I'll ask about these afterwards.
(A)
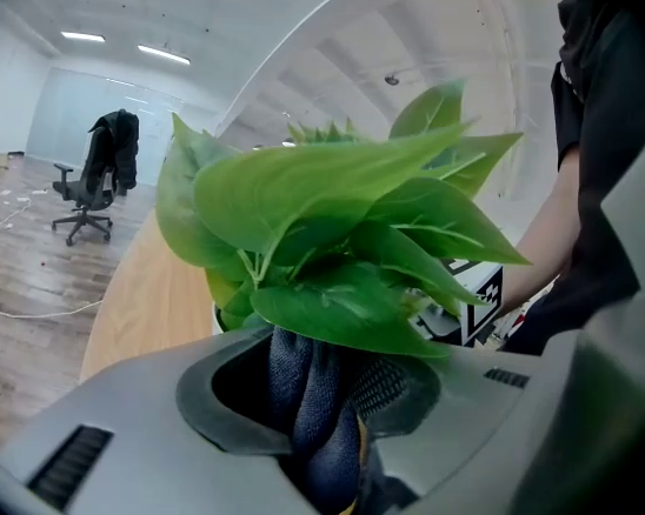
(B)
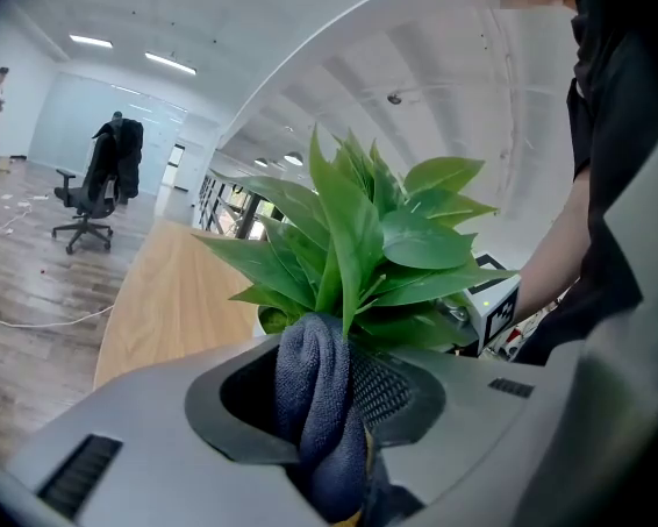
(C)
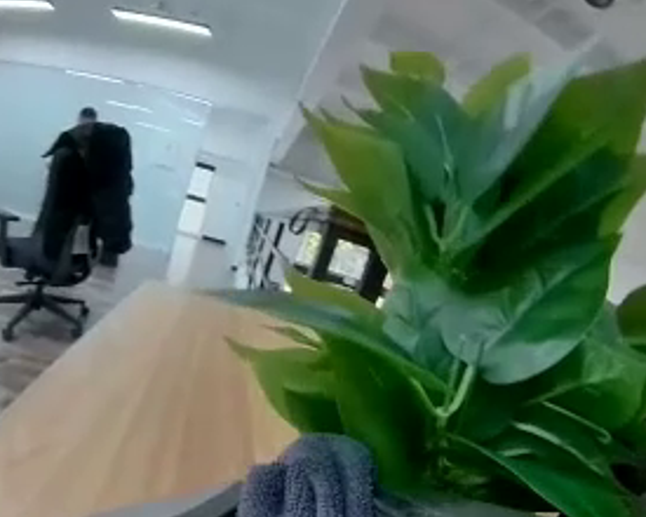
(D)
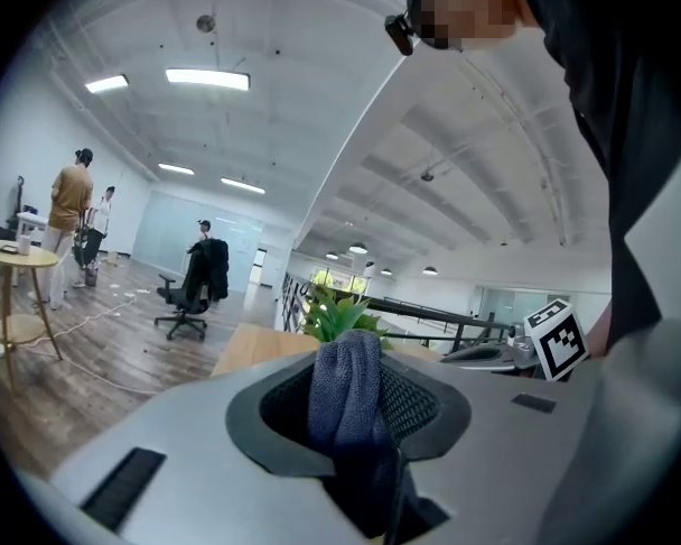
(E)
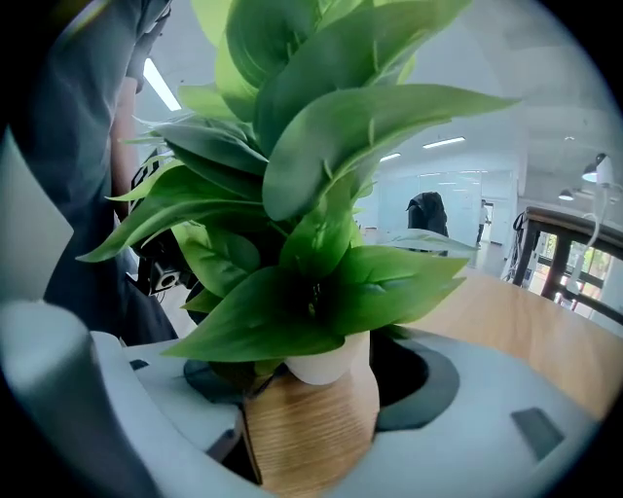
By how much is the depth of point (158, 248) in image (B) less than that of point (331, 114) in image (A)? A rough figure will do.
3.5 meters.
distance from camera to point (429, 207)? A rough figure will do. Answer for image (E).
1.3 meters.
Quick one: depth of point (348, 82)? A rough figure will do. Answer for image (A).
2.6 meters.
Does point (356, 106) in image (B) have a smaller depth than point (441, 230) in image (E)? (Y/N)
N.
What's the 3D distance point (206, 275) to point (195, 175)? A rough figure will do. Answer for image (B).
5.9 meters.
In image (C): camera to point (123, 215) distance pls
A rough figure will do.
1.7 meters.
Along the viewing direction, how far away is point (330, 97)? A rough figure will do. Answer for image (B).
2.8 meters.
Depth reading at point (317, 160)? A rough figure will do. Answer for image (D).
3.5 meters.
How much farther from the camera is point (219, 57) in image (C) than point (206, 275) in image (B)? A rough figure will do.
4.2 meters.
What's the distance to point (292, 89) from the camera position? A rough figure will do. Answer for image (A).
3.1 meters.
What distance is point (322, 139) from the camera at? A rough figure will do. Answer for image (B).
4.4 meters.
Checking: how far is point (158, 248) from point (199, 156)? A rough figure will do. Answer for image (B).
6.0 meters.
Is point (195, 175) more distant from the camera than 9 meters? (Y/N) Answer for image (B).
N.
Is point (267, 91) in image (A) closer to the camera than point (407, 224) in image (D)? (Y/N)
Y.
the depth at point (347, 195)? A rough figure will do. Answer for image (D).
4.3 meters.
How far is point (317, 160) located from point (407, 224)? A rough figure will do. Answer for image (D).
3.2 meters.
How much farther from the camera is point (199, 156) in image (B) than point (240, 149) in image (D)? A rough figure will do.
0.6 meters.
